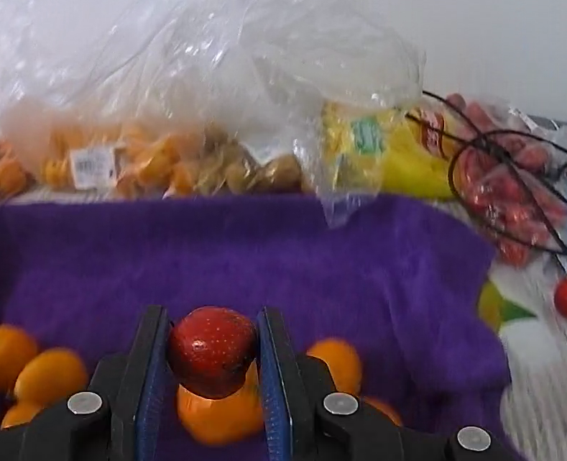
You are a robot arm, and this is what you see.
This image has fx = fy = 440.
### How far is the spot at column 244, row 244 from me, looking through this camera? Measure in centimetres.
31.4 cm

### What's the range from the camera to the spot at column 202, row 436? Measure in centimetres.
18.8 cm

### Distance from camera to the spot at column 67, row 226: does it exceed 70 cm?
No

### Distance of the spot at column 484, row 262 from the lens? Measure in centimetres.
27.8 cm

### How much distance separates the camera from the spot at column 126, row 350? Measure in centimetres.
24.8 cm

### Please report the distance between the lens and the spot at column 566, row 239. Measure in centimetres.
27.2 cm

